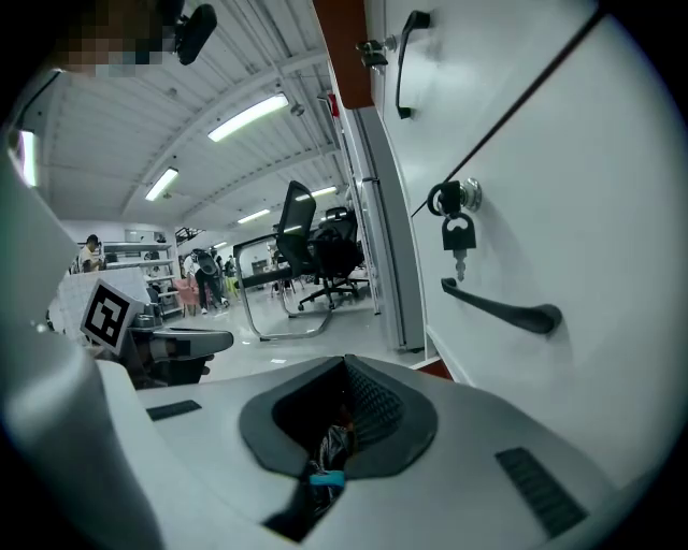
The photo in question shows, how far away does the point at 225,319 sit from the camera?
176.1 cm

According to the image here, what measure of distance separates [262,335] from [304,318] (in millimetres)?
418

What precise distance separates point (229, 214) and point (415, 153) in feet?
17.069

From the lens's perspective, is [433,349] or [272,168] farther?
[272,168]

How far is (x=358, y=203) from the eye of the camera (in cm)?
105.7

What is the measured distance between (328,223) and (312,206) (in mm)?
760

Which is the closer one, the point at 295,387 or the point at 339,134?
the point at 295,387

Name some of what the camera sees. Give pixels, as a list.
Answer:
- umbrella (330, 448)

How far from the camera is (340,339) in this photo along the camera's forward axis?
84.6cm

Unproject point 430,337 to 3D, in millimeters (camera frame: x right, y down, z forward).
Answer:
(143, 103, 241)

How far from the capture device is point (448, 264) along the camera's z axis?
0.142m

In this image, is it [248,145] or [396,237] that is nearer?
[396,237]

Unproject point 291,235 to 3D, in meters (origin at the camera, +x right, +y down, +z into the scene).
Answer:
(-0.345, -0.265, 1.026)

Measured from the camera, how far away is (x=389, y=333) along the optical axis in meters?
0.565

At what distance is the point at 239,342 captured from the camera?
3.266 ft

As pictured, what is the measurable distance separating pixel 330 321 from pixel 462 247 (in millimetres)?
1144

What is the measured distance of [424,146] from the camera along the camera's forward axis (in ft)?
0.411

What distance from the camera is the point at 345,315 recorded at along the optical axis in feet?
4.079
